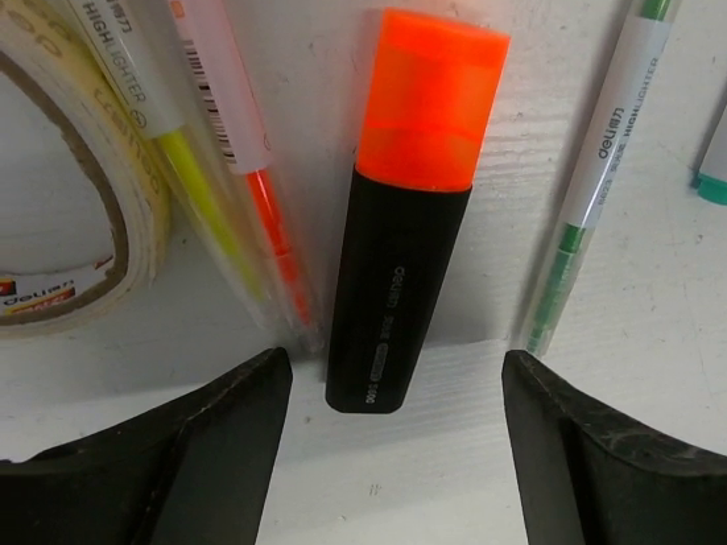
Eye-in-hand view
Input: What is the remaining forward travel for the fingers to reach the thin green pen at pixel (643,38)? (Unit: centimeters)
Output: 3.5
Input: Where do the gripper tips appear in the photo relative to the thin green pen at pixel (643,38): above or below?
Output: below
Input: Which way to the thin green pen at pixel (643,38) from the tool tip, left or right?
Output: right
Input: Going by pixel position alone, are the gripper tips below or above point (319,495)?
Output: above
